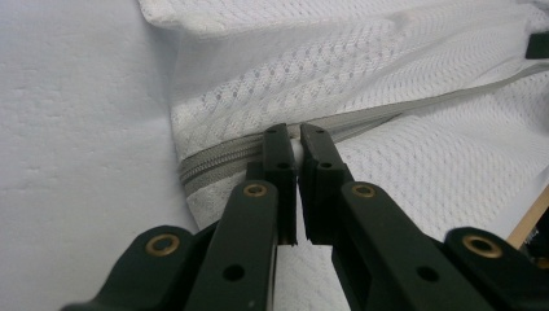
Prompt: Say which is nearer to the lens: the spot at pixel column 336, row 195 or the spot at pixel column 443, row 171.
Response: the spot at pixel column 336, row 195

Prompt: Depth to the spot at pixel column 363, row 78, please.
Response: roughly 5.8 inches

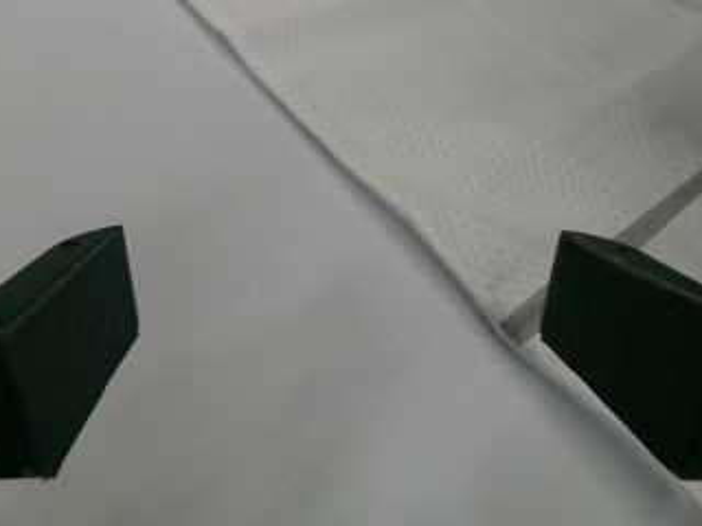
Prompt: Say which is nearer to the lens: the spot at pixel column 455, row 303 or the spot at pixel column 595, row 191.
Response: the spot at pixel column 455, row 303

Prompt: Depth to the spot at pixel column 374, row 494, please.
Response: roughly 6.2 inches

